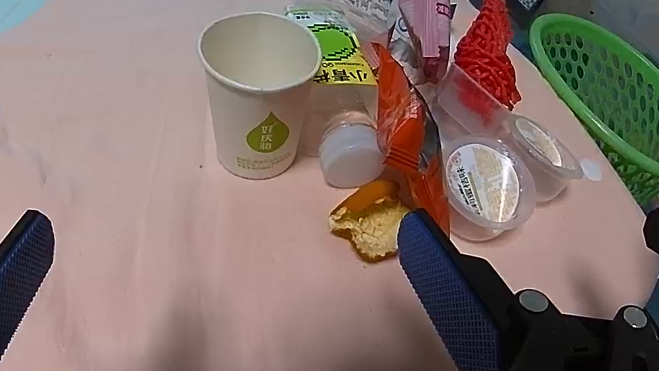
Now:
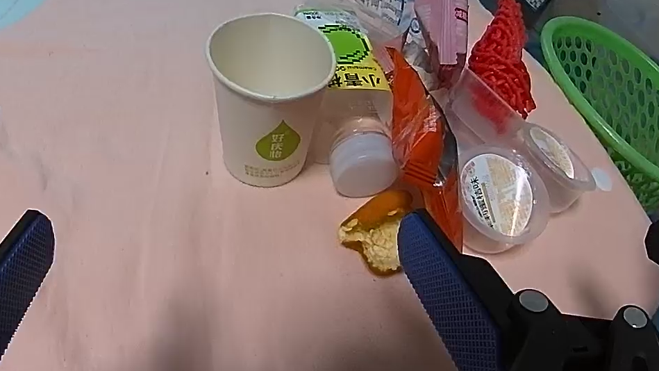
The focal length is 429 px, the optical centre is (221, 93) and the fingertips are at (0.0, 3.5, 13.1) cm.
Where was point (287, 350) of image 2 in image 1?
[280, 336]
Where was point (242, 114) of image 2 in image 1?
[233, 107]
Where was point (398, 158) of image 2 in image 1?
[383, 146]
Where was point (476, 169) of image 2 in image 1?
[462, 158]
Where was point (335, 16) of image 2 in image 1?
[324, 15]
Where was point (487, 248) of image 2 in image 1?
[475, 235]
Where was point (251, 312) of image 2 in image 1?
[244, 299]
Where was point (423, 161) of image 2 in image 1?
[405, 147]
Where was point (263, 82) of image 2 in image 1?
[252, 75]
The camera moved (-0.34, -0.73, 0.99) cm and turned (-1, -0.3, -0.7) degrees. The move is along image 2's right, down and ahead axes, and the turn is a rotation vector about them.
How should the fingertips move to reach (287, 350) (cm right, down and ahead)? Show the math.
Same point in image 1: (280, 336)
Lens distortion: too large to triangulate
Estimated depth: about 17.4 cm
Right of the camera: about 3.1 cm
Down from the camera: about 12.1 cm
Offset = (right, down, depth) - fingertips = (3.1, 12.1, 17.4) - (0.0, 3.5, 13.1) = (3.1, 8.6, 4.3) cm
Would the fingertips close on that exact spot? no
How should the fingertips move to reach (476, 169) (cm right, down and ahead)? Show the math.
Same point in image 1: (462, 158)
Lens distortion: too large to triangulate
Estimated depth: about 21.4 cm
Right of the camera: about 14.7 cm
Down from the camera: about 4.4 cm
Offset = (right, down, depth) - fingertips = (14.7, 4.4, 21.4) - (0.0, 3.5, 13.1) = (14.7, 0.9, 8.3) cm
Would the fingertips close on that exact spot? no
